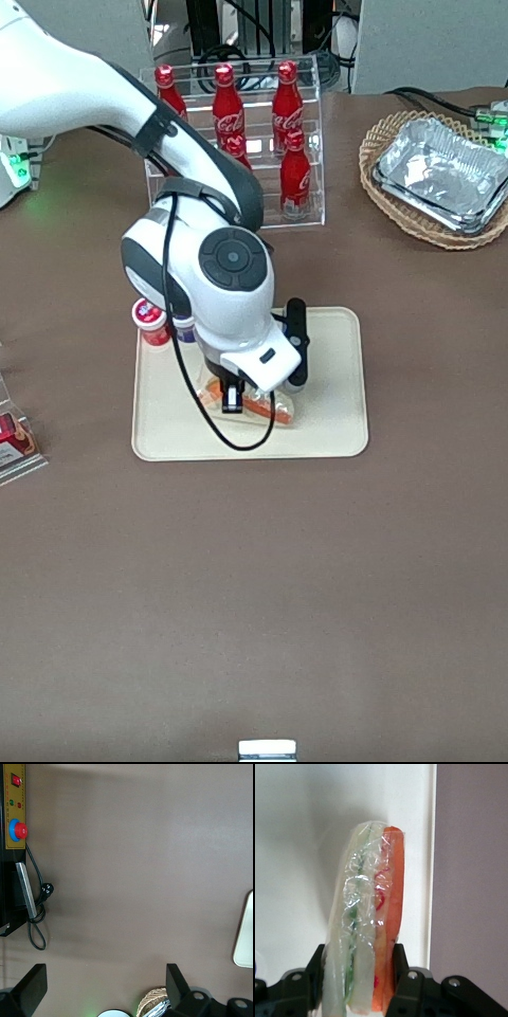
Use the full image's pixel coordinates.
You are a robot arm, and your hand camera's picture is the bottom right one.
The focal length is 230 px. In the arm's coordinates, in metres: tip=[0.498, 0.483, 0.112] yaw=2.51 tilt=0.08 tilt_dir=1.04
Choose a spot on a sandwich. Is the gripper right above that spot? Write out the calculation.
Sandwich: at (365, 915)
Where the gripper would land: (362, 953)
Gap right in the image ≈ 0.004 m
Gap up in the image ≈ 0.030 m
Image right, in the arm's axes = (cos(yaw), sin(yaw)) = (cos(2.51), sin(2.51)) = (-0.807, 0.590)
Image up, in the arm's axes = (-sin(yaw), cos(yaw)) = (-0.590, -0.807)
Move = gap right × image right + gap up × image up = 0.004 × (-0.807, 0.590) + 0.030 × (-0.590, -0.807) = (-0.021, -0.022) m
New position = tip + move = (0.498, 0.483) + (-0.021, -0.022) = (0.477, 0.461) m
Distance to move = √((-0.021)² + (-0.022)²) = 0.030 m
Lined up (within 0.02 m)? 0.030 ≥ 0.02, so no
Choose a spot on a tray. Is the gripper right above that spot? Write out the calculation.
Tray: at (272, 819)
Where the gripper would land: (362, 953)
Gap right in the image ≈ -0.101 m
Gap up in the image ≈ 0.092 m
Image right, in the arm's axes = (cos(yaw), sin(yaw)) = (cos(2.51), sin(2.51)) = (-0.807, 0.590)
Image up, in the arm's axes = (-sin(yaw), cos(yaw)) = (-0.590, -0.807)
Move = gap right × image right + gap up × image up = -0.101 × (-0.807, 0.590) + 0.092 × (-0.590, -0.807) = (0.027, -0.134) m
New position = tip + move = (0.498, 0.483) + (0.027, -0.134) = (0.525, 0.349) m
Distance to move = √(0.027² + (-0.134)²) = 0.137 m
Lined up (within 0.02 m)? 0.137 ≥ 0.02, so no
